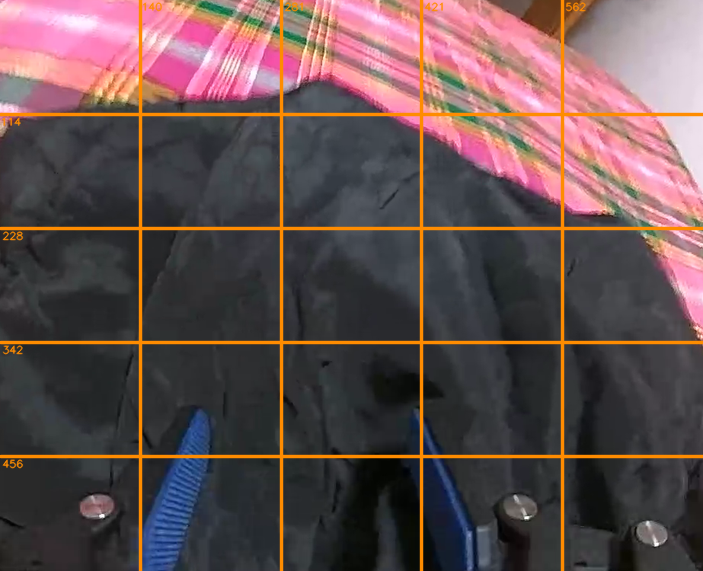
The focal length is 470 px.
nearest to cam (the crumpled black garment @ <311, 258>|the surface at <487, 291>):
crumpled black garment @ <311, 258>
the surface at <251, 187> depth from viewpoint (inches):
6.0
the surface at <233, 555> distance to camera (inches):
4.1
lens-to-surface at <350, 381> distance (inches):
5.2
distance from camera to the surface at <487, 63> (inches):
24.9
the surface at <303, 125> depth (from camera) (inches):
7.0
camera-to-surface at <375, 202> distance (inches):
6.6
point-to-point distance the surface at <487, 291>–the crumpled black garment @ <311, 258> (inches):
2.7
